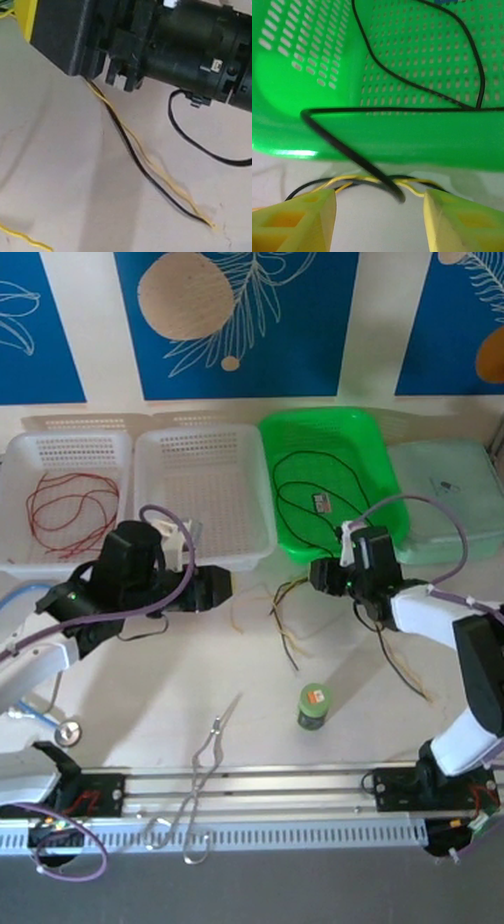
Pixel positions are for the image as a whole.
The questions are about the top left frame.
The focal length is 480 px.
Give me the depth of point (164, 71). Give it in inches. 11.3 inches
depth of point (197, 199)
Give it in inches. 20.0 inches
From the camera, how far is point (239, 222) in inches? 21.8 inches
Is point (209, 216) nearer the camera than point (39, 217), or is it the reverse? point (39, 217)
